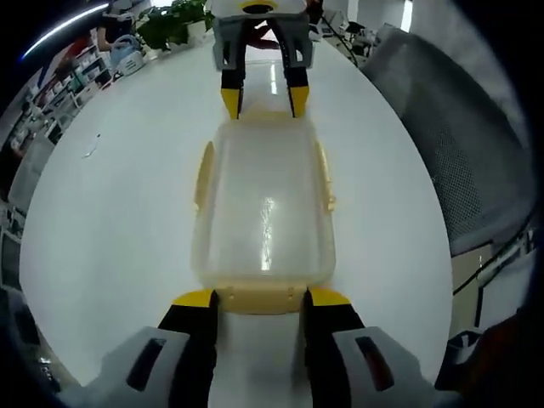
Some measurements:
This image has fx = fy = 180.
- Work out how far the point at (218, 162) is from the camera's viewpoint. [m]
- 0.164m.
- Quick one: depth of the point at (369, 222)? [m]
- 0.142m.
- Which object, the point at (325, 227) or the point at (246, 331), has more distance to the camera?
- The point at (325, 227).
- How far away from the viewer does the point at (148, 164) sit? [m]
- 0.181m.
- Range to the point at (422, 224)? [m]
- 0.137m.
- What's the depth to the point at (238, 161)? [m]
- 0.162m.
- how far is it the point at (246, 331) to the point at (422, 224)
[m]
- 0.195m.
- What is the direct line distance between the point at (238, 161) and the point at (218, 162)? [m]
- 0.019m.
